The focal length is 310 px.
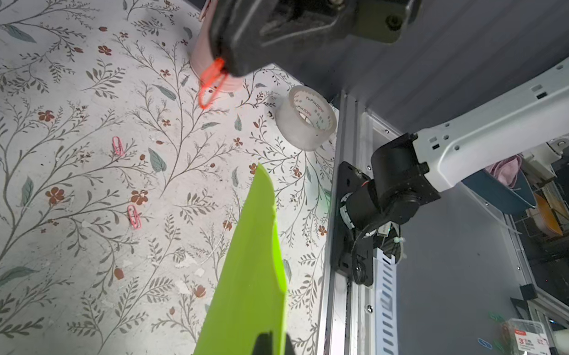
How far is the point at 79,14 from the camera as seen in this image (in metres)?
0.405

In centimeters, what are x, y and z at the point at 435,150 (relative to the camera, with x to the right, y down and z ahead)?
(18.2, -3.1, 38.3)

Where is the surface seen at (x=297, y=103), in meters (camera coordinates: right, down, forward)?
(0.022, -0.121, 0.540)

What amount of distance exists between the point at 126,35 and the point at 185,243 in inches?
11.84

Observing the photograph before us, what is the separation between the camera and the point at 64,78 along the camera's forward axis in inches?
13.72

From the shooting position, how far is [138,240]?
0.310 metres

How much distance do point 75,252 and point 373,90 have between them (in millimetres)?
617

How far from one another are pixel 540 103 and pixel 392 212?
19.1cm

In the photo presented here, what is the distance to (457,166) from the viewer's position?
378mm

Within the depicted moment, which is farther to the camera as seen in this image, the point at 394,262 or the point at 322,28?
the point at 394,262

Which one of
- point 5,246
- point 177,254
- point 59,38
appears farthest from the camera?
point 59,38

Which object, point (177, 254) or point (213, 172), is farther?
point (213, 172)

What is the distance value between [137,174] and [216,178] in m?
0.096

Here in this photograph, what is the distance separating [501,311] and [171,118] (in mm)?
671

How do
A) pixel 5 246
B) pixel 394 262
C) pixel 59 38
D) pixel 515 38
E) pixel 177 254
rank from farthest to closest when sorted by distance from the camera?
pixel 515 38 > pixel 394 262 > pixel 59 38 > pixel 177 254 > pixel 5 246

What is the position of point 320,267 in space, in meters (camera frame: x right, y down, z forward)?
(0.047, 0.114, 0.420)

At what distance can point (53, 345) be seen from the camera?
23.7cm

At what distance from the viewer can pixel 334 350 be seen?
0.373 metres

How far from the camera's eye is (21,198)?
0.270 meters

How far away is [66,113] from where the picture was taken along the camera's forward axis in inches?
12.99

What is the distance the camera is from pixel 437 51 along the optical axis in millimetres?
608

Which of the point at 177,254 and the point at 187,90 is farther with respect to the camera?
the point at 187,90

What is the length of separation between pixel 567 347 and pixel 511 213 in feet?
0.955
